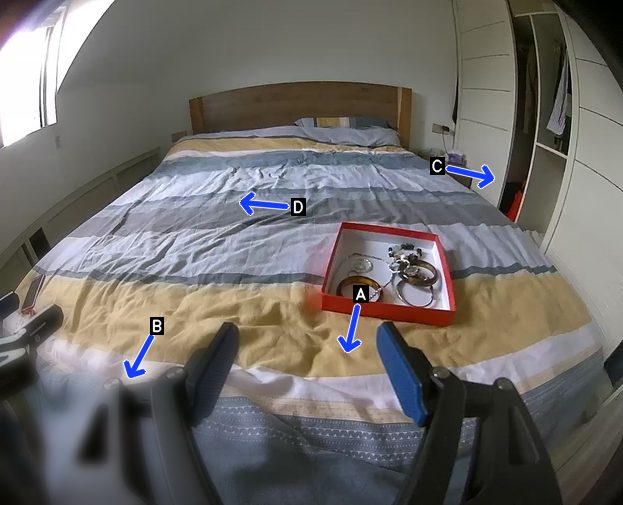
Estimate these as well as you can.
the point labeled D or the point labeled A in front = point labeled A
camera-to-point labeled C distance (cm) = 128
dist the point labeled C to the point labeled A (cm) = 177
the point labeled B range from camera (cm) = 23
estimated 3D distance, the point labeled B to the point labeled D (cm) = 56
